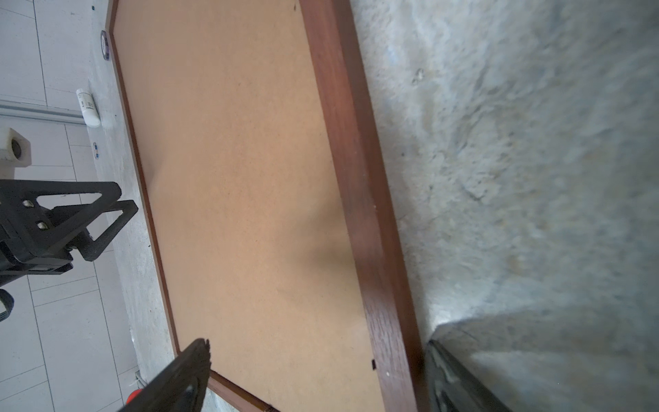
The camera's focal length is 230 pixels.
**Where along the depth axis is point (230, 231), counting from the camera? A rough figure will do.**
179 mm

**Next: point (390, 109) or point (227, 113), which is closer to the camera?**
point (390, 109)

**Point (234, 30) or point (426, 352): which one is nearer the camera?**
point (426, 352)

